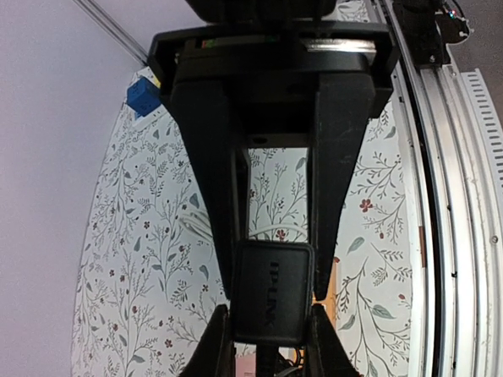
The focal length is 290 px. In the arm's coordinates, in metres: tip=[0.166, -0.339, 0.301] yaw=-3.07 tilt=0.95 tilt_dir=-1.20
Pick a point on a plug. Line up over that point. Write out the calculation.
Plug: at (272, 296)
Spot straight below the gripper: (269, 319)
Gap right in the picture ≈ 0.006 m
Gap up in the picture ≈ 0.008 m
Picture right, in the arm's axes = (cos(yaw), sin(yaw)) = (cos(-3.07), sin(-3.07)) = (-0.997, -0.072)
Picture up, in the arm's axes = (-sin(yaw), cos(yaw)) = (0.072, -0.997)
Move = gap right × picture right + gap up × picture up = 0.006 × (-0.997, -0.072) + 0.008 × (0.072, -0.997) = (-0.005, -0.008) m
Goal = tip + move = (0.166, -0.339) + (-0.005, -0.008) = (0.161, -0.347) m
Length of the move = √((-0.005)² + (-0.008)²) = 0.009 m
Lined up before the move (within 0.02 m)? 0.009 < 0.02, so yes
